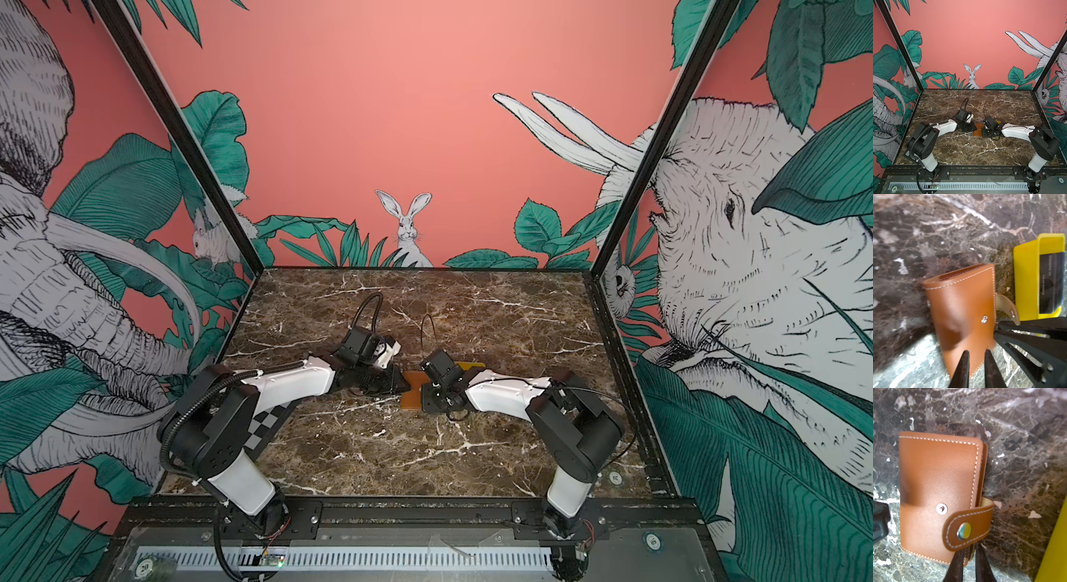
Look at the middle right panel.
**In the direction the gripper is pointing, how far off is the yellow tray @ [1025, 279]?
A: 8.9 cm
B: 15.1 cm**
A

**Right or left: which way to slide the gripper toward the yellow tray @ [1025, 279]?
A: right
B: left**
A

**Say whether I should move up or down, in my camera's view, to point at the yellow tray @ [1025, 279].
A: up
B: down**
A

